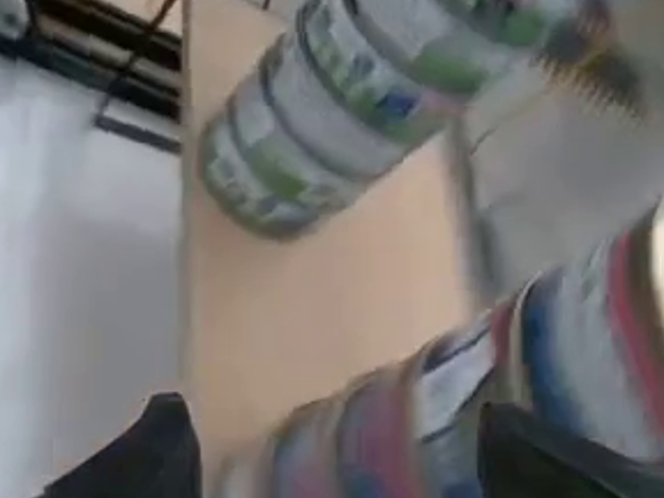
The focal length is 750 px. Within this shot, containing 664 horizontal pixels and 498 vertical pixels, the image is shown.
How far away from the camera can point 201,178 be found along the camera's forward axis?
0.384 metres

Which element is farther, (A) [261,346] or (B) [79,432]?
(B) [79,432]

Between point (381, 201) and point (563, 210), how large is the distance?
236.2 centimetres

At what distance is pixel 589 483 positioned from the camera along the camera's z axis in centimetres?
7.9

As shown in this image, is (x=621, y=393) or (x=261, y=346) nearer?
(x=621, y=393)

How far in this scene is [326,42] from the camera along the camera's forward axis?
0.316m

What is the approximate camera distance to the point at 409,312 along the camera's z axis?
435 millimetres

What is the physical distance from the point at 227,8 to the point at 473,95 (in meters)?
0.207

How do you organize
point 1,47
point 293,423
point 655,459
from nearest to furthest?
point 655,459, point 293,423, point 1,47

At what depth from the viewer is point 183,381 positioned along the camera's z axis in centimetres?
32.8

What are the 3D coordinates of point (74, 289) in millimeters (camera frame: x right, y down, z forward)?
(-169, 27, 476)

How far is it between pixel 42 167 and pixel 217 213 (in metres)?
0.191

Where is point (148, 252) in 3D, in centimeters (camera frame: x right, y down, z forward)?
(-13.2, 0.3, 52.7)

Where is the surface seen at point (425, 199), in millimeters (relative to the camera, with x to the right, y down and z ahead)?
(60, -32, 496)

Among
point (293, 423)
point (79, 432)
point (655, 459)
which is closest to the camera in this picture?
point (655, 459)

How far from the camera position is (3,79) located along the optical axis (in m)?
0.515

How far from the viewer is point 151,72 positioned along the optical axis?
23.01 inches

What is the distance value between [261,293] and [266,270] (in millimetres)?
15

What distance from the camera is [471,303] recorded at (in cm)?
48.0

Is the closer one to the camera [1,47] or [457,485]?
[457,485]

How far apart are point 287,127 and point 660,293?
20.9cm

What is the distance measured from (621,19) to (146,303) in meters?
3.756

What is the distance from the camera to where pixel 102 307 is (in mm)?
482
